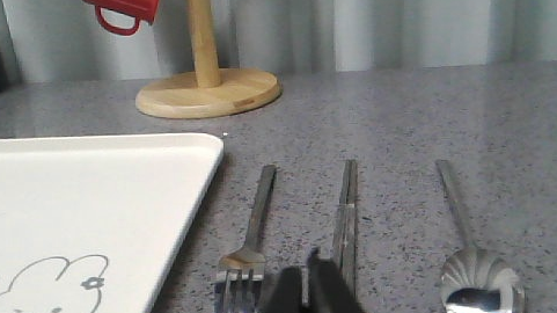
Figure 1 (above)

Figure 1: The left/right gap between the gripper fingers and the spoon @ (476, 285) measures 0.079 metres right.
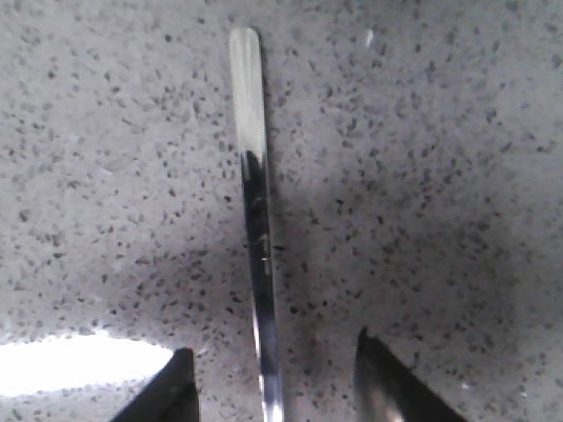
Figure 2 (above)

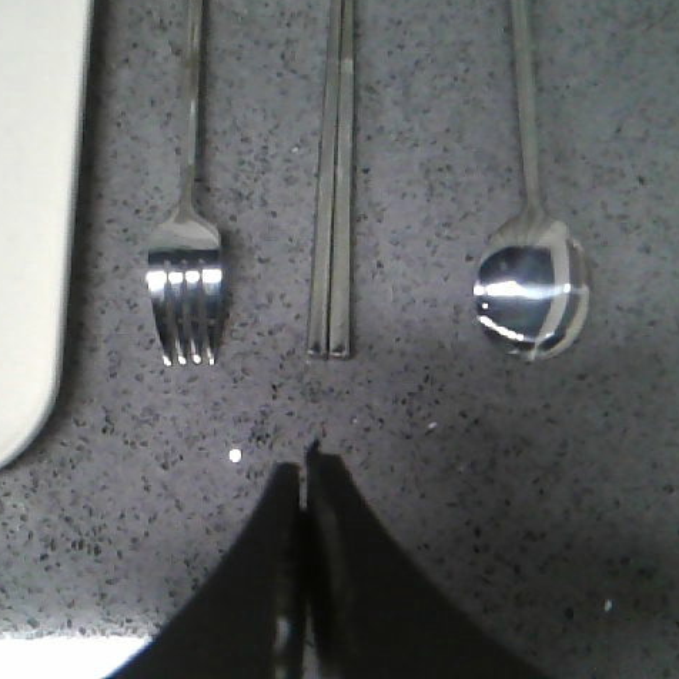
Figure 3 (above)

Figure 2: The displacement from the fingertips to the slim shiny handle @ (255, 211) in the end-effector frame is 0.007 metres left, 0.026 metres up and 0.046 metres forward.
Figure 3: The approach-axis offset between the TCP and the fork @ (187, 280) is 0.119 metres.
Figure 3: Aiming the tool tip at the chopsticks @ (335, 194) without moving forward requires 0.010 metres right and 0.026 metres up.
